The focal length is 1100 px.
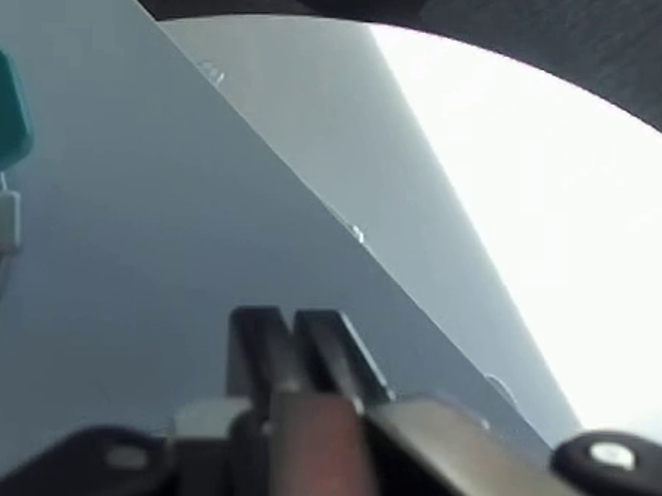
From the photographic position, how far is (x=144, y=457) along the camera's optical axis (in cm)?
11.5

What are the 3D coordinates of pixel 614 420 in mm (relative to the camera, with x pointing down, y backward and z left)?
(118, -814, -188)

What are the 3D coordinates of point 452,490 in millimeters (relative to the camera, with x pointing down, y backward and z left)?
(25, -119, -12)

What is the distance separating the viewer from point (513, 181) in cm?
81.4

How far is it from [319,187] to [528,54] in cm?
92.7

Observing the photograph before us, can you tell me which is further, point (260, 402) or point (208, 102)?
point (208, 102)

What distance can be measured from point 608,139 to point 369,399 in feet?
2.337

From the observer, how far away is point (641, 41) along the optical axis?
1669 mm

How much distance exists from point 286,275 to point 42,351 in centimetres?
7.6

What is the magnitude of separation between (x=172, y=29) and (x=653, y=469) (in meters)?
0.694

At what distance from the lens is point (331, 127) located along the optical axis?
797mm

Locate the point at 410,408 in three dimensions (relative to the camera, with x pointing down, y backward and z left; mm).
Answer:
(20, -140, -9)

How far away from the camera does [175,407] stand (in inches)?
12.60

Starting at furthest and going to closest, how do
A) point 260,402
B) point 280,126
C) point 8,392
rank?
point 280,126 → point 8,392 → point 260,402

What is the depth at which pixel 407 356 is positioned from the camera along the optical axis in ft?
1.103

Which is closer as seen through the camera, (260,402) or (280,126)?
(260,402)

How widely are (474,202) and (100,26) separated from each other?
509 millimetres

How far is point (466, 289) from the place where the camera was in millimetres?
804

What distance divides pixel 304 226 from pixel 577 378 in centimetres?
51.8

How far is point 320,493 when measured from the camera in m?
0.107

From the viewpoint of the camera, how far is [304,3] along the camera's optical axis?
1.517 metres

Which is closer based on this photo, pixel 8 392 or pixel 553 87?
pixel 8 392

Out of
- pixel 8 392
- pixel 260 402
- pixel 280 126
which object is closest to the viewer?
pixel 260 402
